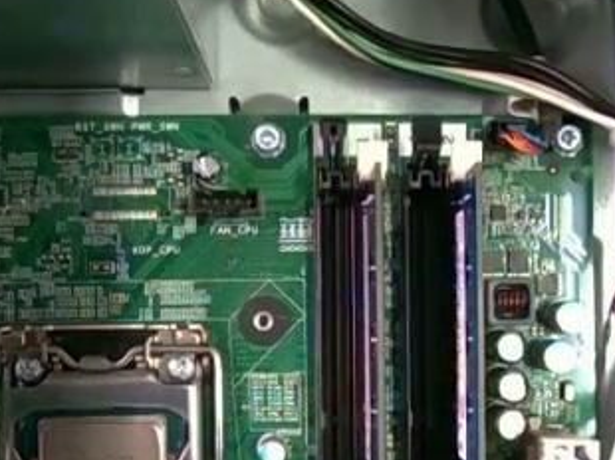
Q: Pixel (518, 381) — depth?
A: The camera is 6.9 inches from pixel (518, 381).
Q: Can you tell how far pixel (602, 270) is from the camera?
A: The depth is 7.8 inches.
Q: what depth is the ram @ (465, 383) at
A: The camera is 6.6 inches from the ram @ (465, 383).
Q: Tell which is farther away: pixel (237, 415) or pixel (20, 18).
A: Farther: pixel (237, 415)
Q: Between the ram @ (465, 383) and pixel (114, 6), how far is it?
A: I'd say 4.1 inches.
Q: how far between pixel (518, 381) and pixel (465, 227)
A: The distance is about 1.5 inches.
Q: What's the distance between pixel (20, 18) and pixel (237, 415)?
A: It's about 3.8 inches.
